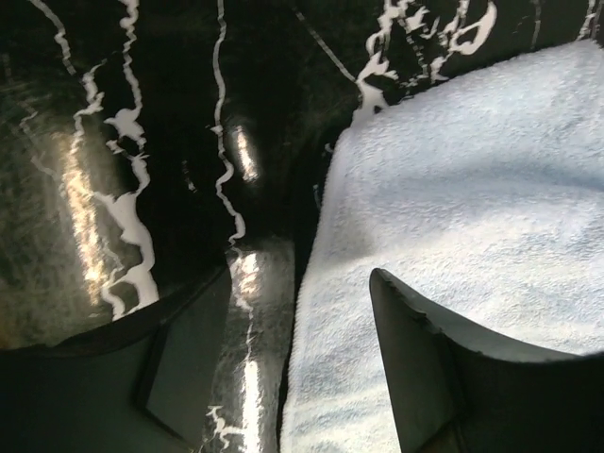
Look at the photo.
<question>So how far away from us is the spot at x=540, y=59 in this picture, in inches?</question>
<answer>~5.8 in</answer>
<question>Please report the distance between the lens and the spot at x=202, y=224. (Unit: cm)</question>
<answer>~14.1 cm</answer>
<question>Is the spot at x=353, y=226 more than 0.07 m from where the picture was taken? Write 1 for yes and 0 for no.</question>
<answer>1</answer>
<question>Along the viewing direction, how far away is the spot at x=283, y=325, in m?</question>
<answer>~0.173 m</answer>
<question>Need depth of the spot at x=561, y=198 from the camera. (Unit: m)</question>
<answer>~0.162 m</answer>
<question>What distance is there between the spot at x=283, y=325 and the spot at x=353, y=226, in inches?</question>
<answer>~2.3 in</answer>
